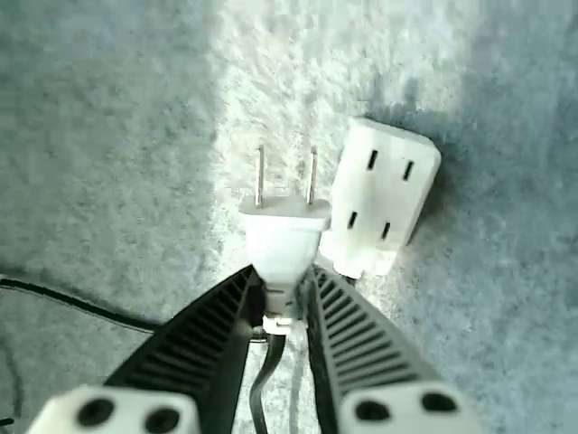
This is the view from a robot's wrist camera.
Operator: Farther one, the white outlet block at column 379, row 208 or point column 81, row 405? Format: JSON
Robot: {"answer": "white outlet block at column 379, row 208"}
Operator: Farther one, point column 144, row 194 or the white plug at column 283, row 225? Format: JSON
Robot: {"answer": "point column 144, row 194"}
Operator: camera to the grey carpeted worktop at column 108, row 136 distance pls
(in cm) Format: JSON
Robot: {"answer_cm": 15.9}
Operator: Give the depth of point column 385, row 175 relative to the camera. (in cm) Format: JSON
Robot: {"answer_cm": 13.1}
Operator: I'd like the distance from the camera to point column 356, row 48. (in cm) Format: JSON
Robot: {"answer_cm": 13.5}
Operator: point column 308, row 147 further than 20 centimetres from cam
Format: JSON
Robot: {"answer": false}
